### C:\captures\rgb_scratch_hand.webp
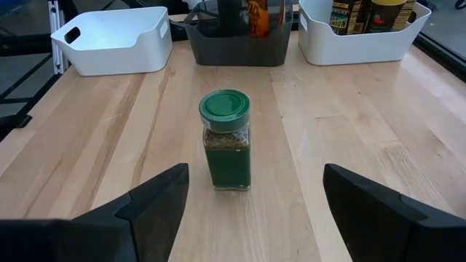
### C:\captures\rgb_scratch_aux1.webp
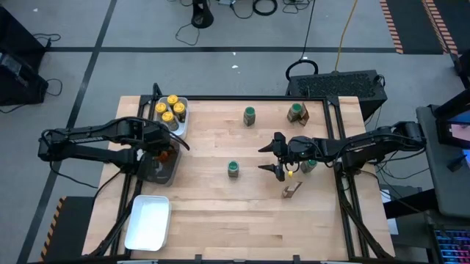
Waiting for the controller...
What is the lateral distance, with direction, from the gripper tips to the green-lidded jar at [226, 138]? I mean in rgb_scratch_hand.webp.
left: 1.7 cm
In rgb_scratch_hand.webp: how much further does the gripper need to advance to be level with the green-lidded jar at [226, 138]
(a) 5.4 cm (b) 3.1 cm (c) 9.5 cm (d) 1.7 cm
c
